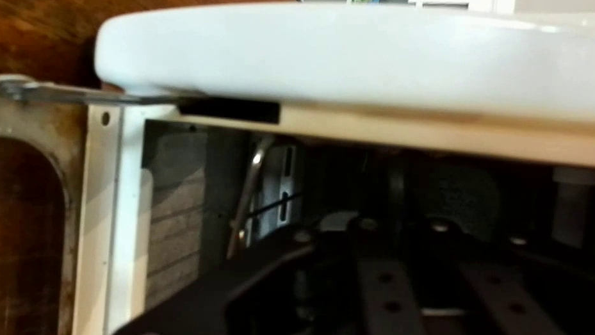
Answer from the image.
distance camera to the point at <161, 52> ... 124 mm.
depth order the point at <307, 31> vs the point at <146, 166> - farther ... The point at <146, 166>.
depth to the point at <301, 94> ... 118 mm.
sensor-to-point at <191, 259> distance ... 205 mm.
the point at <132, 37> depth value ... 126 mm.
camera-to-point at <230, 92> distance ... 125 mm.
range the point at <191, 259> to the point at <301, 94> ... 115 mm.
